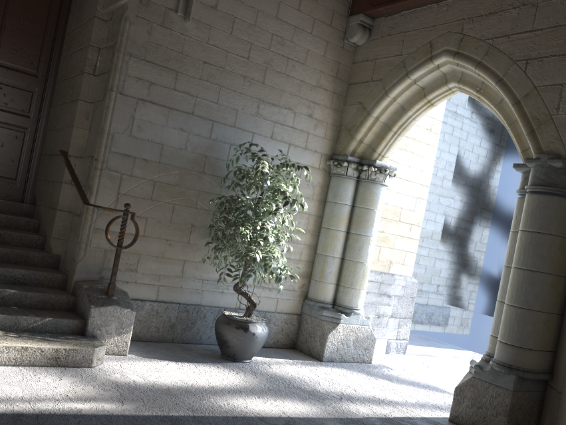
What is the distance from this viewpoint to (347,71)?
17.1ft

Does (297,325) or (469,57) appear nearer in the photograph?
(469,57)

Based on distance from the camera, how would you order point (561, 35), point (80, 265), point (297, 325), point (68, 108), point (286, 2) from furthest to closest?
point (297, 325)
point (286, 2)
point (68, 108)
point (80, 265)
point (561, 35)

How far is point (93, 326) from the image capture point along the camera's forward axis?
367 cm

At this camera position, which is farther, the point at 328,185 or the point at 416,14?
the point at 328,185

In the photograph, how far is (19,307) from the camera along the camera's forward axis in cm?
367

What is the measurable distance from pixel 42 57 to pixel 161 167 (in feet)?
5.15

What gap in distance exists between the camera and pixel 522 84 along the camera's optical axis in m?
3.84

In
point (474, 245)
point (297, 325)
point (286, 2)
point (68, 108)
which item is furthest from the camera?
point (474, 245)

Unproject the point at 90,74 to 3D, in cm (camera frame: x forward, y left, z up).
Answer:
(432, 141, 100)

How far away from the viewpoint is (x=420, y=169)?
5.88 m

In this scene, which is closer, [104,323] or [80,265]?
[104,323]

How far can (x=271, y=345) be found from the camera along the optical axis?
4.99 m

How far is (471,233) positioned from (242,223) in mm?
3020

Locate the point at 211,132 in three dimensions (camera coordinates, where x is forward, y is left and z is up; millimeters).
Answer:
(4500, 542, 612)

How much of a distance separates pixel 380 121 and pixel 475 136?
1.85m

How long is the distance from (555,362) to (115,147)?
3.19m

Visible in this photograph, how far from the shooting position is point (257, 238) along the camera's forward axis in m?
4.26

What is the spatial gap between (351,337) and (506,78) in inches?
94.1

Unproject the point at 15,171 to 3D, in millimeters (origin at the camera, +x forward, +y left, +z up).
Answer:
(4827, 2192, 332)

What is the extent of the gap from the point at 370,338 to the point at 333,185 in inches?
54.1

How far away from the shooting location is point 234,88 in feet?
15.0

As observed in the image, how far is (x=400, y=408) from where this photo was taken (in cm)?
385
